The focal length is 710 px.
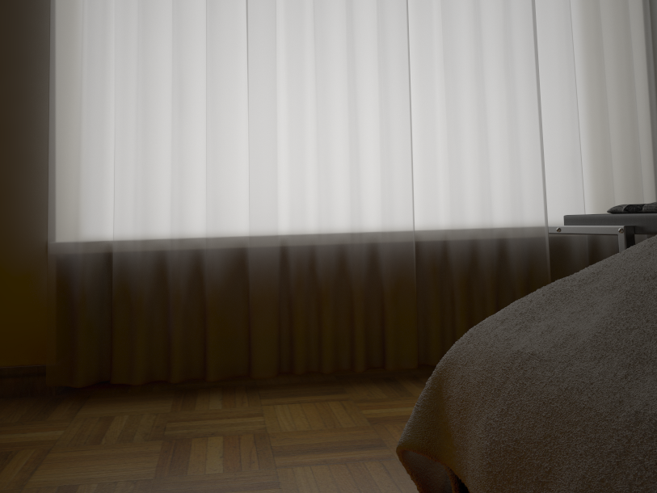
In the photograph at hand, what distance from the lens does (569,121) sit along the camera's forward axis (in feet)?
7.98

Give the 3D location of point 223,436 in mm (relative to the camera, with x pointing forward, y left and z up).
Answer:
(1830, 261, -465)

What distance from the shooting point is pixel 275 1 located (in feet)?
7.46

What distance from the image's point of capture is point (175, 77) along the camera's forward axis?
7.23ft

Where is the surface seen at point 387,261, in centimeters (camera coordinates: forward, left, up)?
(233, -19, -5)

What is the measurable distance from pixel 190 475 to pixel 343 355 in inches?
34.7

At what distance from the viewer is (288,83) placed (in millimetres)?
2294

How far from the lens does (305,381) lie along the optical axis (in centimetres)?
239

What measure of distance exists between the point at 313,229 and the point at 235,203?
0.27 metres

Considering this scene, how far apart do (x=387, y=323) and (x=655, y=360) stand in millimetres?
1649

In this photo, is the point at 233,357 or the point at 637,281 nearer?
the point at 637,281

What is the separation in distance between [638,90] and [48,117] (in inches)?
78.8

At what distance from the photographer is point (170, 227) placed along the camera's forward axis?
2.24 meters

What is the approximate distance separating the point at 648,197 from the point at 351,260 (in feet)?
3.57

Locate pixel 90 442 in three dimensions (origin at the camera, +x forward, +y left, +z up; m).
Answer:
(1.80, 0.58, -0.48)

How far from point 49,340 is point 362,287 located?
3.21 ft

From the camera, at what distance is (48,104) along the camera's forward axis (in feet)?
7.16

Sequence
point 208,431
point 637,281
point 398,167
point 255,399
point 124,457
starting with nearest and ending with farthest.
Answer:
point 637,281, point 124,457, point 208,431, point 255,399, point 398,167

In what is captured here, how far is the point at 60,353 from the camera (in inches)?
87.3

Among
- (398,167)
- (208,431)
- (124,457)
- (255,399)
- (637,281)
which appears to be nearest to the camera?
(637,281)

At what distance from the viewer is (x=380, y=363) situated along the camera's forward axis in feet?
7.82

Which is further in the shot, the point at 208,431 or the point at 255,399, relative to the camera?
the point at 255,399

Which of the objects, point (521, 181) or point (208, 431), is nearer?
point (208, 431)
